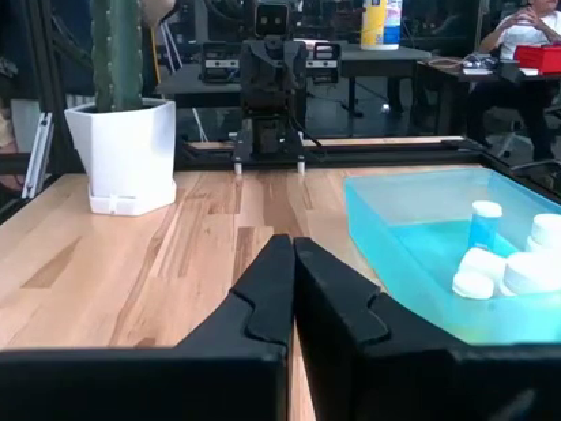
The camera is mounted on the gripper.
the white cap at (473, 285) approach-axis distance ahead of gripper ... 18 centimetres
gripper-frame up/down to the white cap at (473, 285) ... down by 13 centimetres
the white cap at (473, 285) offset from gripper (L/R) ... right by 15 centimetres
